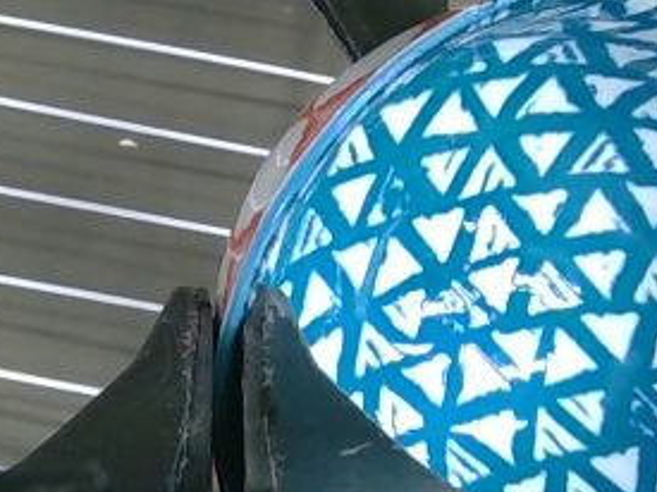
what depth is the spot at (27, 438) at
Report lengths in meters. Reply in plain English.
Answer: The spot at (27, 438) appears at a camera distance of 0.316 meters.
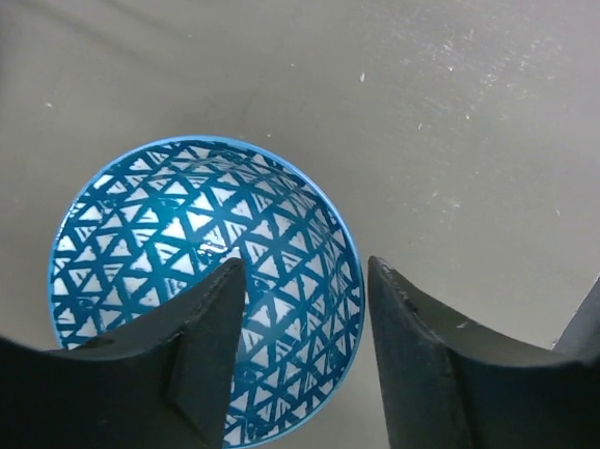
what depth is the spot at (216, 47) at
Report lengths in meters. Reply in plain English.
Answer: The spot at (216, 47) appears at a camera distance of 0.188 meters.
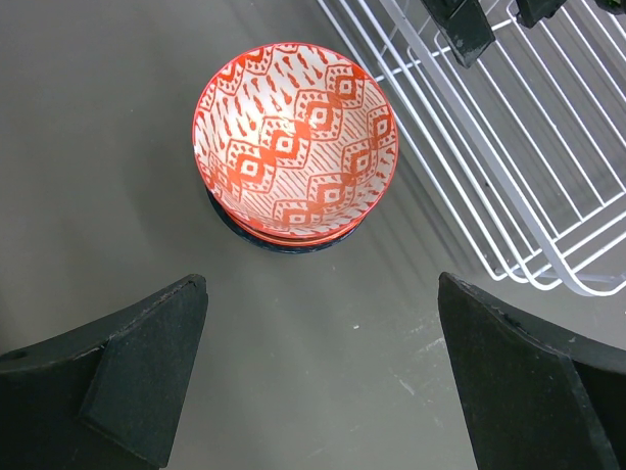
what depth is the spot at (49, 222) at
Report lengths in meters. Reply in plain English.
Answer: The spot at (49, 222) appears at a camera distance of 0.295 meters.
